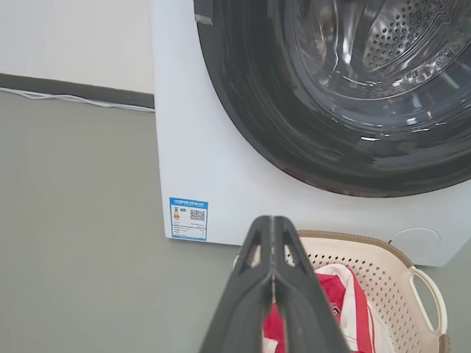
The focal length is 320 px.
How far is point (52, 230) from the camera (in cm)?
62.7
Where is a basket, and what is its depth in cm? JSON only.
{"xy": [383, 267], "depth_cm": 57.4}
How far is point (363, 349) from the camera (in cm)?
48.3
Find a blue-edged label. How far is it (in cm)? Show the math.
Location: (188, 209)
Edges: (170, 218), (206, 220)
Size in the image = sqrt((206 - 170)^2 + (220 - 218)^2) = 36 px
Real size ≈ 7.2 cm
Distance from the camera = focal length * real size / size in the image = 320 * 7.2 / 36 = 64.0 cm
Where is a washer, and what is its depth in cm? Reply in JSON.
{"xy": [374, 81], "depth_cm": 45.2}
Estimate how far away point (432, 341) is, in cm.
45.9
